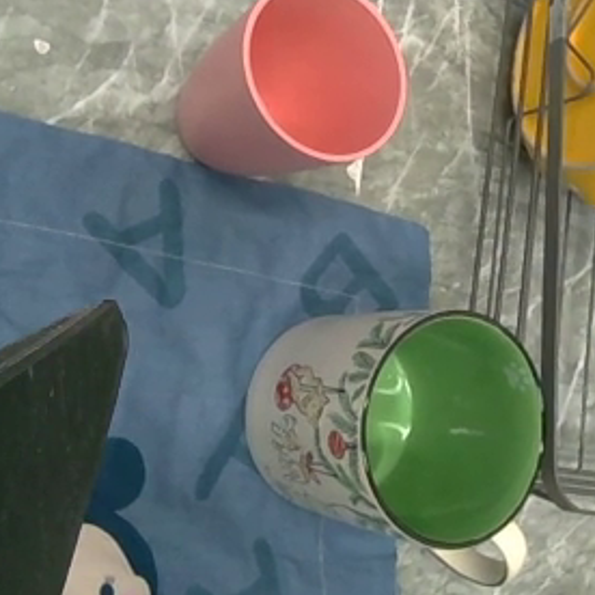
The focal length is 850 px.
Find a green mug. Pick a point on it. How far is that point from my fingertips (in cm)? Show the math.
Where the fingertips would meet: pixel (357, 328), depth ~ 14.9 cm
Green mug: pixel (391, 421), depth ~ 45.2 cm
Forward = object depth - fingertip depth = 45.2 - 14.9 = 30.3 cm
Right of the fingertips ~ 0.6 cm
Down from the fingertips ~ 8.6 cm
Total distance = sqrt(forward**2 + right**2 + down**2) = sqrt(30.3**2 + 0.6**2 + 8.6**2) = 31.5 cm
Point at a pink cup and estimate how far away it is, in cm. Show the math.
Pixel: (300, 87)
Edge pixels: (218, 168), (379, 15)
Size in pixels = sqrt((379 - 218)**2 + (168 - 15)**2) = 222 px
Real size ~ 10.7 cm
Distance = focal length * real size / size in pixels = 850 * 10.7 / 222 = 41.0 cm
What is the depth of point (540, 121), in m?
0.496
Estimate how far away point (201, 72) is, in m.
0.378
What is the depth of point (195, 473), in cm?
40.1
